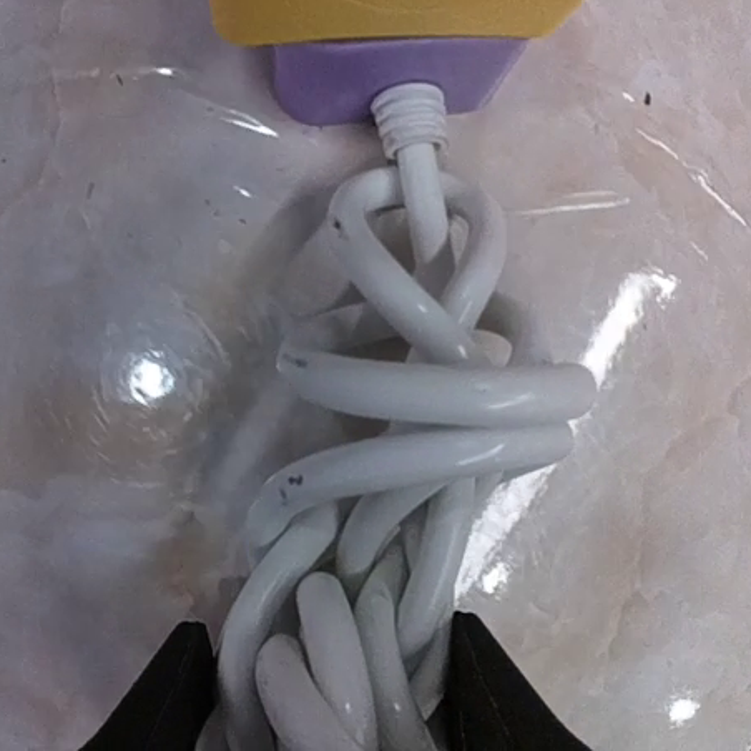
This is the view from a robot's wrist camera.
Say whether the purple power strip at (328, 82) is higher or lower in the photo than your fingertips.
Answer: higher
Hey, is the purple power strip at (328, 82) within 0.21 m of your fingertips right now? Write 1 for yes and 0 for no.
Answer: 1
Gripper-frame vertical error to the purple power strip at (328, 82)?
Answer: up 0.088 m
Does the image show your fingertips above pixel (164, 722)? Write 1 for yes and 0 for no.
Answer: 1
